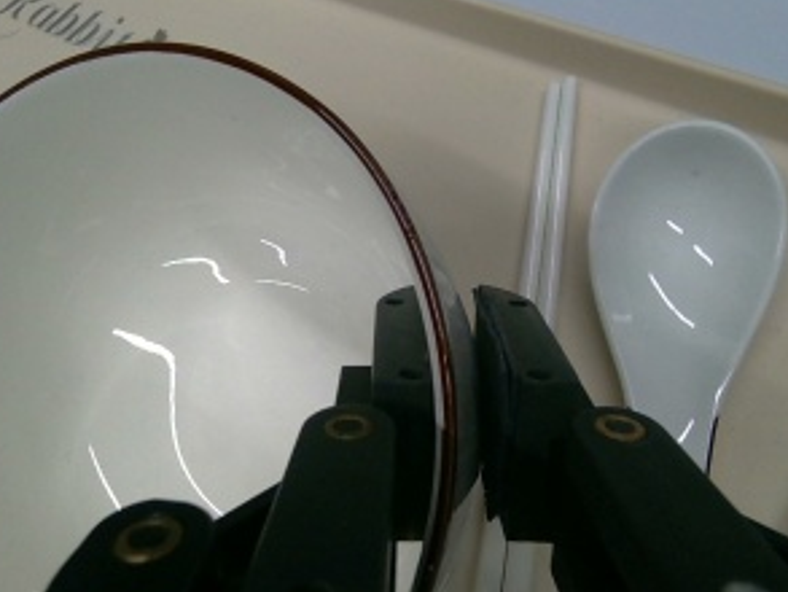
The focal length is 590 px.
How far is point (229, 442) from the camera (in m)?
0.169
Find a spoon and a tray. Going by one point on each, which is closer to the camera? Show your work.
Spoon: at (692, 208), depth ≈ 13.5 cm
Tray: at (431, 65), depth ≈ 18.1 cm
Compare the depths: 13.5 < 18.1
Closer to the camera: spoon
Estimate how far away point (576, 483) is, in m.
0.068
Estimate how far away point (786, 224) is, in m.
0.130
